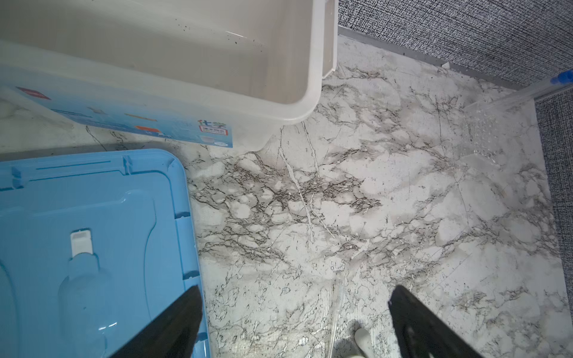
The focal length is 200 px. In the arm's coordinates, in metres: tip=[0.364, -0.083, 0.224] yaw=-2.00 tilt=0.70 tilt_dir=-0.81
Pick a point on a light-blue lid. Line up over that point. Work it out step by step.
Light-blue lid: at (80, 299)
Going straight down, the gripper lands at: (248, 247)
Error right in the image ≈ -0.189 m
Error up in the image ≈ -0.045 m
Image right, in the arm's axes = (cos(yaw), sin(yaw)) = (cos(-2.00), sin(-2.00)) = (-0.416, -0.909)
Image up, in the arm's axes = (-sin(yaw), cos(yaw)) = (0.909, -0.416)
Move = error right × image right + error up × image up = -0.189 × (-0.416, -0.909) + (-0.045) × (0.909, -0.416) = (0.038, 0.191) m
New position = tip + move = (0.364, -0.083) + (0.038, 0.191) = (0.402, 0.108) m
Distance to move = √(0.038² + 0.191²) = 0.195 m
Lined up before moving (within 0.02 m)? 0.195 ≥ 0.02, so no
